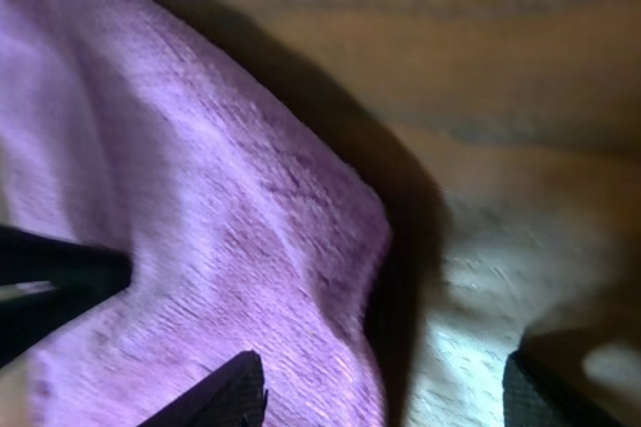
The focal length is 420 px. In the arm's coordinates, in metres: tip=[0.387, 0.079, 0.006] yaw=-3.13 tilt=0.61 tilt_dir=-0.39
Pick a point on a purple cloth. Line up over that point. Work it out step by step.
Purple cloth: at (168, 168)
Going straight down, the gripper lands at: (421, 348)
Gap right in the image ≈ -0.104 m
Gap up in the image ≈ 0.044 m
Image right, in the arm's axes = (cos(yaw), sin(yaw)) = (cos(-3.13), sin(-3.13)) = (-1.000, -0.012)
Image up, in the arm's axes = (-sin(yaw), cos(yaw)) = (0.012, -1.000)
Move = gap right · image right + gap up · image up = -0.104 · (-1.000, -0.012) + 0.044 · (0.012, -1.000) = (0.105, -0.043) m
New position = tip + move = (0.387, 0.079) + (0.105, -0.043) = (0.492, 0.036) m
Length of the move = √(0.105² + (-0.043)²) = 0.113 m
Lined up already (within 0.02 m)? 0.113 ≥ 0.02, so no
